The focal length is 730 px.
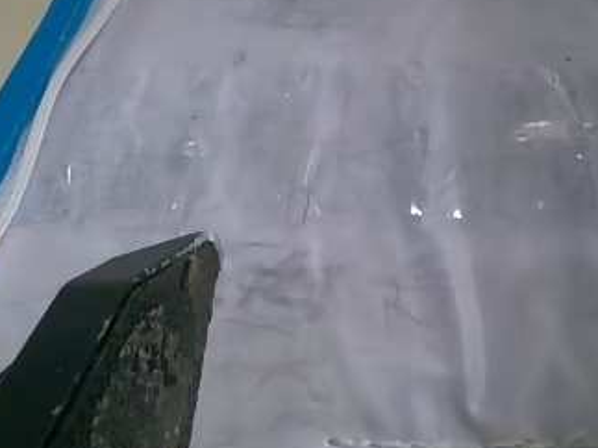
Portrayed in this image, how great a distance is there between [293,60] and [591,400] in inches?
3.15

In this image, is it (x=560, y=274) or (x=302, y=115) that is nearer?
(x=560, y=274)

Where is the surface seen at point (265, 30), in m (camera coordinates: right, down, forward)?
(-0.006, -0.038, 0.143)

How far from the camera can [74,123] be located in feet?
0.437

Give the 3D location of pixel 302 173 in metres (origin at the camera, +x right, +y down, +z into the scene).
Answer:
(0.001, -0.008, 0.119)

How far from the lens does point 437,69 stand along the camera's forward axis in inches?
5.11

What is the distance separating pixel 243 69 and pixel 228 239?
0.128 feet

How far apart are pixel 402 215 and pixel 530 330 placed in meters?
0.026

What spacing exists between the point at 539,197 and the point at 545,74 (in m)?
0.028

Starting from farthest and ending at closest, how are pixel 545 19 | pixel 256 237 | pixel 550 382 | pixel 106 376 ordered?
1. pixel 545 19
2. pixel 256 237
3. pixel 550 382
4. pixel 106 376

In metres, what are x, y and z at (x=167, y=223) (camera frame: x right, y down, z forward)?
(-0.020, 0.000, 0.116)

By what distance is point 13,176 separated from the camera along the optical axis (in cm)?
12.7

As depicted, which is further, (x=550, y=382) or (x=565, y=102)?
(x=565, y=102)

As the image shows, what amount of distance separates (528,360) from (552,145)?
38mm

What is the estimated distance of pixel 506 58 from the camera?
0.424ft

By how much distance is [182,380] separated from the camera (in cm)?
9.1

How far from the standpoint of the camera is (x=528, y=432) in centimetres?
8.9

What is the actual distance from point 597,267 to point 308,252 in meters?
0.042

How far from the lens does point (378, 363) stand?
98mm

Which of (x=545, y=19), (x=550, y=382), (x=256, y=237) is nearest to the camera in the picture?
(x=550, y=382)

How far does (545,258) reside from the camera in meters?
0.103

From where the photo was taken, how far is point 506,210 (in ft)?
0.357

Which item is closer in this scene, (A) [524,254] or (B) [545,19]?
(A) [524,254]
